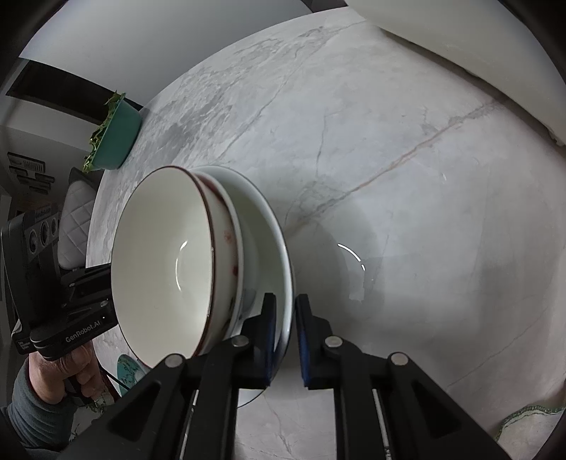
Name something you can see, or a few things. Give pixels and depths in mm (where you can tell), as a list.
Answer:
- green bowl (119, 138): 347 mm
- plate (279, 247)

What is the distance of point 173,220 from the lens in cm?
14.6

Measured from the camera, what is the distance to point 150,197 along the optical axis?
0.13 m

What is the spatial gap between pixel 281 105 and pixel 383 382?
22.9 cm

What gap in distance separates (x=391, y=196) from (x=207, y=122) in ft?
0.79

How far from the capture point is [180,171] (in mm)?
115

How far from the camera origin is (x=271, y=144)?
0.597 ft

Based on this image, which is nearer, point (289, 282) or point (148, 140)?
point (289, 282)

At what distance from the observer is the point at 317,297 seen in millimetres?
145

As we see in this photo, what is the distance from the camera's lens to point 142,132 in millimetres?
382

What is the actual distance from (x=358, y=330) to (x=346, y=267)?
0.140 feet

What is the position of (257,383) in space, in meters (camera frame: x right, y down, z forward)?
(-0.010, 0.049, 0.066)

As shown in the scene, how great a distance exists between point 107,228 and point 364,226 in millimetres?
561

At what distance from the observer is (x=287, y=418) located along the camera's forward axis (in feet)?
0.46

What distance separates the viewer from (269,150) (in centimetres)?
18.2

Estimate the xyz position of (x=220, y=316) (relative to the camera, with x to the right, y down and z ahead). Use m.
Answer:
(-0.027, 0.030, 0.088)

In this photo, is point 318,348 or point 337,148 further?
point 337,148

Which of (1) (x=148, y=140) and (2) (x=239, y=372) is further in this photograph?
(1) (x=148, y=140)
